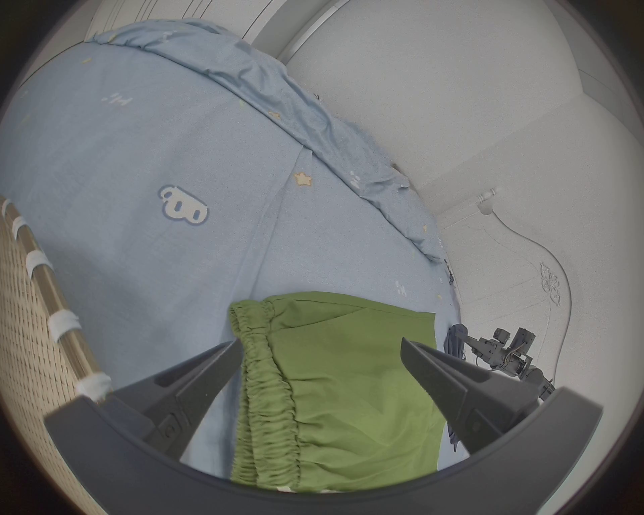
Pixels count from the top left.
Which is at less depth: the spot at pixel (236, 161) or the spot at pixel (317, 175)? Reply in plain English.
That's the spot at pixel (236, 161).
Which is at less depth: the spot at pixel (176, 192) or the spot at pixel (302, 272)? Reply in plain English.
That's the spot at pixel (176, 192).
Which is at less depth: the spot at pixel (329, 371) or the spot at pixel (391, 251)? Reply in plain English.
That's the spot at pixel (329, 371).
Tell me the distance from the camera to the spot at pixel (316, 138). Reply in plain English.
Close to 33.8 cm.
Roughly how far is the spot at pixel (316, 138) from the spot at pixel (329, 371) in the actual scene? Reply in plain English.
approx 41.9 cm
